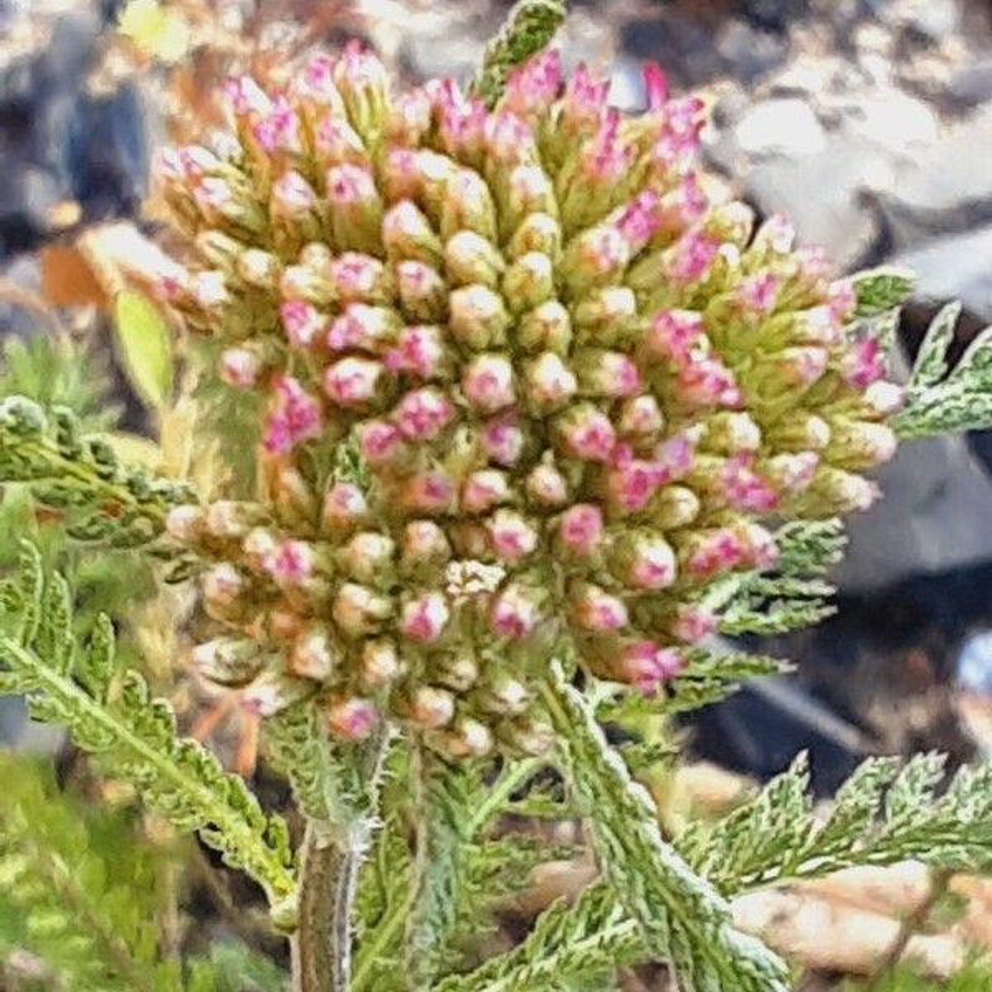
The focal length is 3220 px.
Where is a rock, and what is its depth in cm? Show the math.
Pixel: (781, 129)
Edge pixels: (734, 129), (822, 129)
Apparent size = 822 − 734 = 88 px
Actual size ≈ 1.1 cm
Distance from the camera = focal length × actual size ÷ apparent size = 3220 × 1.1 ÷ 88 = 40.3 cm
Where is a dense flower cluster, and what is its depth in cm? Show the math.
Pixel: (496, 391)
Edge pixels: (164, 281), (863, 505)
Apparent size = √((863 − 164)² + (505 − 281)²) = 734 px
Actual size ≈ 4.5 cm
Distance from the camera = focal length × actual size ÷ apparent size = 3220 × 4.5 ÷ 734 = 19.7 cm
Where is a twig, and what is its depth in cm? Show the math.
Pixel: (910, 930)
Edge pixels: (868, 991), (948, 872)
Apparent size = √((948 − 868)² + (991 − 872)²) = 143 px
Actual size ≈ 1.2 cm
Distance from the camera = focal length × actual size ÷ apparent size = 3220 × 1.2 ÷ 143 = 27.0 cm
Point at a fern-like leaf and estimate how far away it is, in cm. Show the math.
Pixel: (564, 949)
Edge pixels: (437, 991), (635, 923)
Apparent size = √((635 − 437)² + (991 − 923)²) = 209 px
Actual size ≈ 1.5 cm
Distance from the camera = focal length × actual size ÷ apparent size = 3220 × 1.5 ÷ 209 = 23.1 cm
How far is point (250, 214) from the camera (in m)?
0.201
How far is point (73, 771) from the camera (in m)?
0.309
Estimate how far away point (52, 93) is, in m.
0.377
